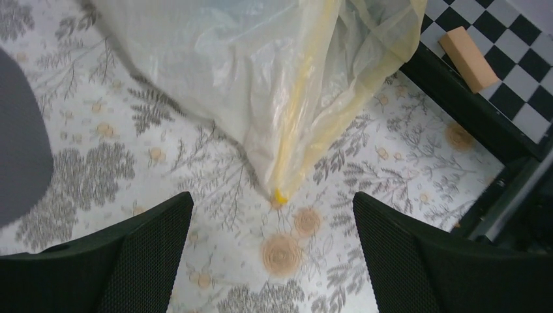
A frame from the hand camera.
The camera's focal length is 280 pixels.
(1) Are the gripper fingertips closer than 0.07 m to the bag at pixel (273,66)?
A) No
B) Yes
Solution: A
